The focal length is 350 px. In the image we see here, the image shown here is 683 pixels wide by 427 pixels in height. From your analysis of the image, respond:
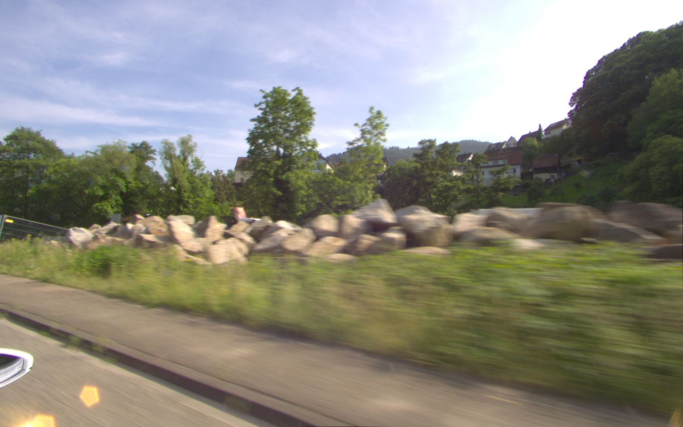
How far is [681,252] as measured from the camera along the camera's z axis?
536cm

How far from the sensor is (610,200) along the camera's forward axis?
60714 mm

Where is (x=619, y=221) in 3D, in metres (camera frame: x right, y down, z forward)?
(5.40, 0.02, 6.80)

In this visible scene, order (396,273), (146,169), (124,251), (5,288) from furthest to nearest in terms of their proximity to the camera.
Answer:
(146,169)
(124,251)
(5,288)
(396,273)

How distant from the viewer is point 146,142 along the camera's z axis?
137ft

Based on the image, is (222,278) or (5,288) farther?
(5,288)

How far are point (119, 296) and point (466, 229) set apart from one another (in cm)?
733

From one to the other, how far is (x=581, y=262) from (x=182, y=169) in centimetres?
3728

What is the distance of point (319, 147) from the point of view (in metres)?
33.0

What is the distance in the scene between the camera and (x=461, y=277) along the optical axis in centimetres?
457

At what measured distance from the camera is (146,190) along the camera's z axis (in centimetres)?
3635

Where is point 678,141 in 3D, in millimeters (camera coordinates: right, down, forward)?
(47020, -10583, 48853)

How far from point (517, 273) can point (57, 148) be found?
5259 centimetres

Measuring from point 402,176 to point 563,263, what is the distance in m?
69.7

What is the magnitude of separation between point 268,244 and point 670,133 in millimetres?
84429

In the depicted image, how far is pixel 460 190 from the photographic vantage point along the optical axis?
2491 inches

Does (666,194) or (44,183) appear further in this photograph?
(666,194)

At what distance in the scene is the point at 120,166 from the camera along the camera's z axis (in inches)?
1385

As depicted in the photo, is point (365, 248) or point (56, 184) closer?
point (365, 248)

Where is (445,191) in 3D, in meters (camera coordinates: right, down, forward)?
(18.28, -4.76, 61.37)

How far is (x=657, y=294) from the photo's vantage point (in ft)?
11.4

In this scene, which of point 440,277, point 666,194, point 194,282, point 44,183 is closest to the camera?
point 440,277

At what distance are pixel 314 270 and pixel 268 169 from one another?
964 inches
